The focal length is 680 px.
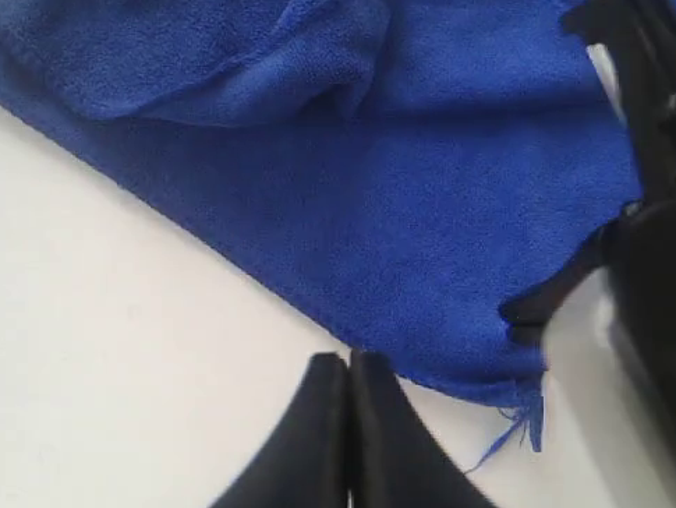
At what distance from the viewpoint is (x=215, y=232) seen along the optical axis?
0.27 meters

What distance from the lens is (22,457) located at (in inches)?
10.75

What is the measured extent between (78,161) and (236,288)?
85 millimetres

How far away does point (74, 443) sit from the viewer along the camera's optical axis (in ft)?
0.91

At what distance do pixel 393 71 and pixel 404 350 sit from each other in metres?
0.11

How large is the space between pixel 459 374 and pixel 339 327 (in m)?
0.05

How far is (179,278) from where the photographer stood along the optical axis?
28.3 centimetres

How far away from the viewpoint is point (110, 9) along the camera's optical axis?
27.3 centimetres

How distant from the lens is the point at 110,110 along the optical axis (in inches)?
10.40

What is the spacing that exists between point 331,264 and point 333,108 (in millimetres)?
64

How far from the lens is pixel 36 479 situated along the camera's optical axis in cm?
27.2

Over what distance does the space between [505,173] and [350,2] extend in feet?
0.30

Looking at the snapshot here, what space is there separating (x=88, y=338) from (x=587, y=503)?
209mm

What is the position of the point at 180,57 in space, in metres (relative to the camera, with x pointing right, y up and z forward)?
(-0.062, 0.077, 0.267)

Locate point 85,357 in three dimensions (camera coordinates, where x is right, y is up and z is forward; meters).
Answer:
(-0.102, -0.042, 0.282)

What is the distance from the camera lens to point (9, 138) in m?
0.28

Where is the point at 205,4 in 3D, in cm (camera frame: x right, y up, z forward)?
(-5.3, 9.9, 27.0)

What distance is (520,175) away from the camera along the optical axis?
281mm
